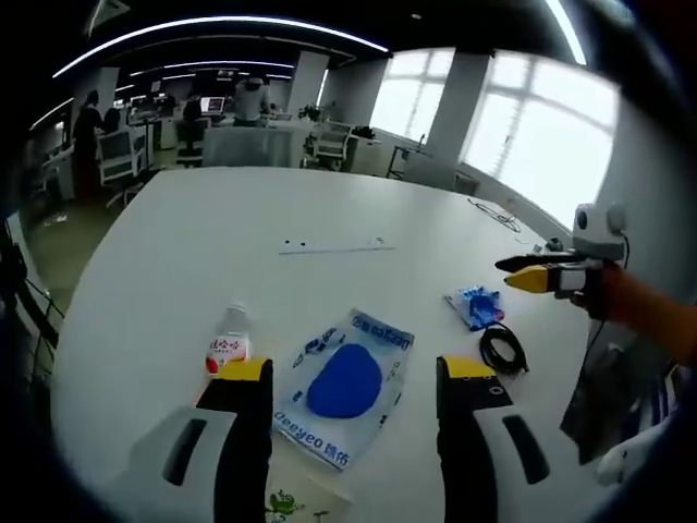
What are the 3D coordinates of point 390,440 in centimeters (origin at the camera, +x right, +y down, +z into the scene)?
(4.1, 20.7, 19.8)

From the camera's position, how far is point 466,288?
49.5cm

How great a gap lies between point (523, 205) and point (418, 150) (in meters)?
1.762

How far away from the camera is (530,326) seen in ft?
1.411

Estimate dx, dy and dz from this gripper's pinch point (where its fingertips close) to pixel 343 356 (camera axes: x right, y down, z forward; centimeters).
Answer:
(-1.2, 7.4, 14.8)

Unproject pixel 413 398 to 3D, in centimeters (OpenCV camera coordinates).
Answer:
(7.6, 18.1, 25.2)

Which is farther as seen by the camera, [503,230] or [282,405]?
[503,230]

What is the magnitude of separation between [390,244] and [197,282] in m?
0.435

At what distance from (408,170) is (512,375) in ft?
5.041

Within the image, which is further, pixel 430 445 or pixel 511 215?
pixel 511 215

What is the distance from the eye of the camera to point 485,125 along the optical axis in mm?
2094

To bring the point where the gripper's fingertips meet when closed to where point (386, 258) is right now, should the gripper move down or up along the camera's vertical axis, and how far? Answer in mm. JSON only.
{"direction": "up", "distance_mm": 51}

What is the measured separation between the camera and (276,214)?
0.548 metres

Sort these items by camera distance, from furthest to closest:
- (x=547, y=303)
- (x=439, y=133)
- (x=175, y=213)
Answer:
(x=439, y=133), (x=547, y=303), (x=175, y=213)

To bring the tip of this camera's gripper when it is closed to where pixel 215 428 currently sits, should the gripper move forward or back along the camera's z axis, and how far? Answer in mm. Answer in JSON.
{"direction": "back", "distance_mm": 85}

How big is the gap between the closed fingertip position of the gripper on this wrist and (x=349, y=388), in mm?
151

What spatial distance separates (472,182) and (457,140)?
665 millimetres

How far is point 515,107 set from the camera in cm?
166.2

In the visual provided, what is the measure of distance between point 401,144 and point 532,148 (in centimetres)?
216.3

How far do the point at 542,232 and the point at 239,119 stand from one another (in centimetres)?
340.7

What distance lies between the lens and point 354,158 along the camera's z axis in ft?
10.305

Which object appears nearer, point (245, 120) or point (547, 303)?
point (547, 303)

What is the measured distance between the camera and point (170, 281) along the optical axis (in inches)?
11.28

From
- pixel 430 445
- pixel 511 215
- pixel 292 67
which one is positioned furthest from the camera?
pixel 292 67

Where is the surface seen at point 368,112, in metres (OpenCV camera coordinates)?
(0.290, -3.049, 4.085)

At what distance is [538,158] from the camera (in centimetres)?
161.3

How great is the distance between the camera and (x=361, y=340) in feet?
0.991
